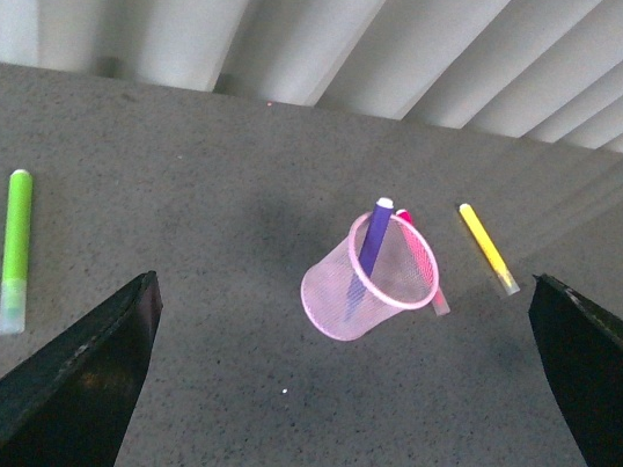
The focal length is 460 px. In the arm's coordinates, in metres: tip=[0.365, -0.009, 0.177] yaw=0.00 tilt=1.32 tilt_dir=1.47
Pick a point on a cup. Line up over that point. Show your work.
Cup: pixel (369, 291)
Where the gripper would land: below the picture
Error right in the picture ~ 0.124 m
Error up in the picture ~ 0.138 m
Picture right, in the arm's axes = (cos(yaw), sin(yaw)) = (cos(0.00), sin(0.00)) = (1.000, 0.000)
Picture up, in the arm's axes = (-sin(yaw), cos(yaw)) = (0.000, 1.000)
Move = error right * picture right + error up * picture up = 0.124 * (1.000, 0.000) + 0.138 * (0.000, 1.000) = (0.124, 0.138) m
Goal = tip + move = (0.365, -0.009) + (0.124, 0.138) = (0.489, 0.129) m
Length of the move = sqrt(0.124**2 + 0.138**2) = 0.186 m
Lined up before the move (within 0.02 m)? 0.186 >= 0.02, so no
